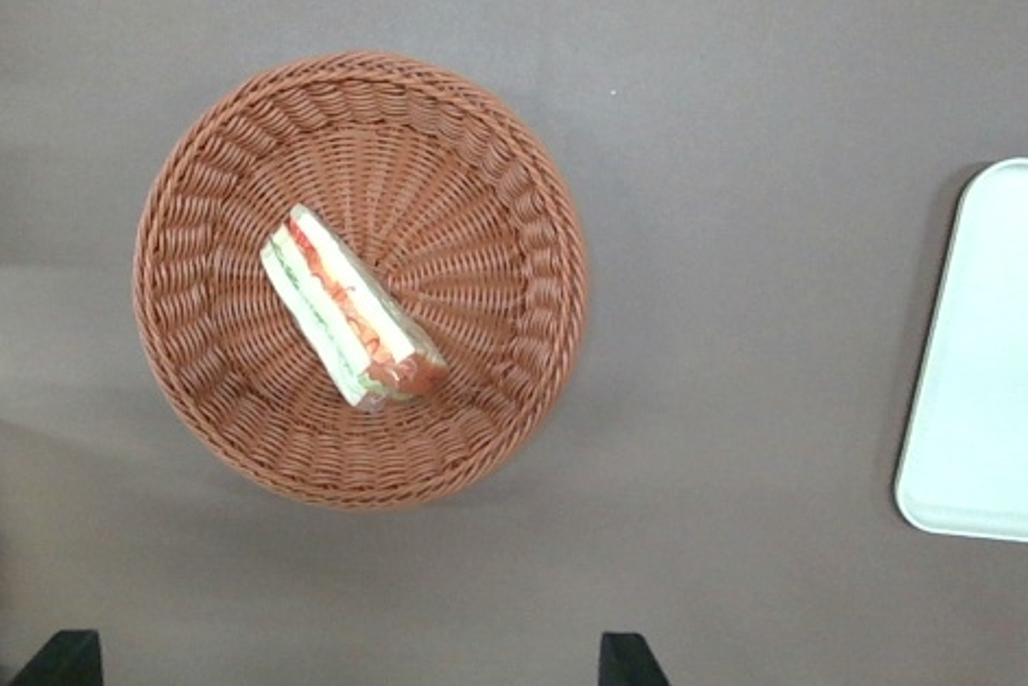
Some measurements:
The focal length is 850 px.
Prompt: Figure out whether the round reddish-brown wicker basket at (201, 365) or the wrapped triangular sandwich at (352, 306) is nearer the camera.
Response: the wrapped triangular sandwich

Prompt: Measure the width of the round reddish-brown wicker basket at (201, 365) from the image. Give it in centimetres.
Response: 29.0 centimetres

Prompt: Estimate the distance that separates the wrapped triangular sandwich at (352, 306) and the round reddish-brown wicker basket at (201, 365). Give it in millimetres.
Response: 140 millimetres

